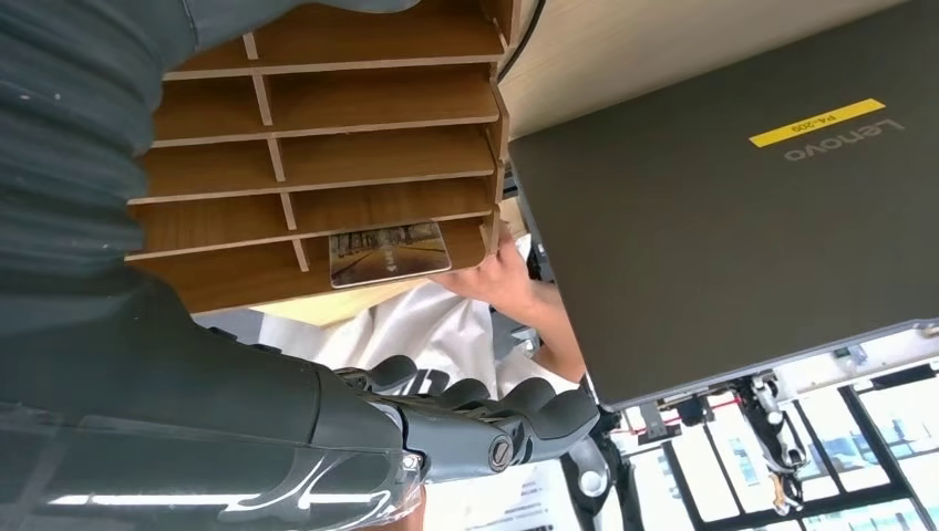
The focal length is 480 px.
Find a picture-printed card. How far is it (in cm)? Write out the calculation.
Location: (391, 252)
Edge pixels: (329, 262), (447, 246)
Size in the image = sqrt((447 - 329)^2 + (262 - 246)^2) = 119 px
Real size: about 5.6 cm
Distance = focal length * real size / size in the image = 480 * 5.6 / 119 = 22.6 cm
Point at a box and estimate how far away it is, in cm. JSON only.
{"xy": [333, 123], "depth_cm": 20.0}
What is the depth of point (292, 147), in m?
0.222
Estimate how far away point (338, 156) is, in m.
0.224
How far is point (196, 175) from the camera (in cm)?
20.9
